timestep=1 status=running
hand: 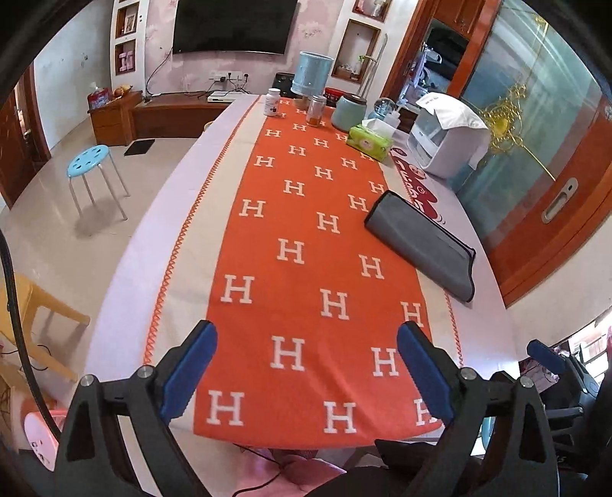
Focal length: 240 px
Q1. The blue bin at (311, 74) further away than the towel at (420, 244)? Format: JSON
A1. {"estimate": true}

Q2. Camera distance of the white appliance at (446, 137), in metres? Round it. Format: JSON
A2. {"estimate_m": 0.59}

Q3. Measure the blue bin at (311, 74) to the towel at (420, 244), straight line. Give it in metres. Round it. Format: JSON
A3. {"estimate_m": 0.72}

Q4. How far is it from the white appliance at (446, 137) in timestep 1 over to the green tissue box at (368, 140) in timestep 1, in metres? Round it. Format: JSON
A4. {"estimate_m": 0.27}

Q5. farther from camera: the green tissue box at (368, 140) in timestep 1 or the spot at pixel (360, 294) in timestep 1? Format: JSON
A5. {"estimate": "green tissue box at (368, 140) in timestep 1"}

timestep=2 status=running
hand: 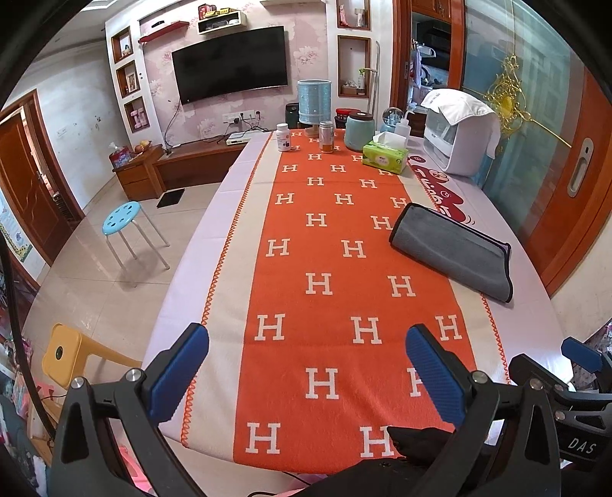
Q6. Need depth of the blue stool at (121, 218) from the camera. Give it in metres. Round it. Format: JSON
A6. {"estimate_m": 1.10}

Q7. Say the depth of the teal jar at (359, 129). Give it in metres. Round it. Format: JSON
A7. {"estimate_m": 0.71}

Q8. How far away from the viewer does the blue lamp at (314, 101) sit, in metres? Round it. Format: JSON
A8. {"estimate_m": 0.75}

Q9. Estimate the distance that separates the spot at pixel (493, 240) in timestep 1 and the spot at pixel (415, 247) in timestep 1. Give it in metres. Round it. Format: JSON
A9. {"estimate_m": 0.40}

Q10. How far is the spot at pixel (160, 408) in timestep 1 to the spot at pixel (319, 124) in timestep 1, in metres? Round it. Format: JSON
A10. {"estimate_m": 0.86}

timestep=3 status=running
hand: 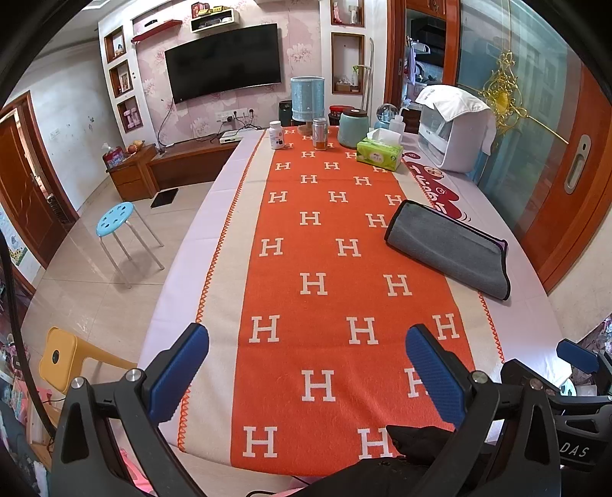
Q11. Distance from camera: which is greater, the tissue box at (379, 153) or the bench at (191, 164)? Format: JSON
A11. {"estimate": "bench"}

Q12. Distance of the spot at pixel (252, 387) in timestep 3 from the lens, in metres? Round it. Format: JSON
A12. {"estimate_m": 0.28}

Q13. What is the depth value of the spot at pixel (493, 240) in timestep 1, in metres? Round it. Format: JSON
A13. {"estimate_m": 0.57}

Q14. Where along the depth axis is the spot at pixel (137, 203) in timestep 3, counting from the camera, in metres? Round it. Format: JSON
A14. {"estimate_m": 1.99}

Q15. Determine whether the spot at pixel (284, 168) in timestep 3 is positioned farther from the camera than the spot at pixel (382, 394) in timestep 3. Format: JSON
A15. {"estimate": true}

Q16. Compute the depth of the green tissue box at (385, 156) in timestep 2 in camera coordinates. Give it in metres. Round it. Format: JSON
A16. {"estimate_m": 0.64}

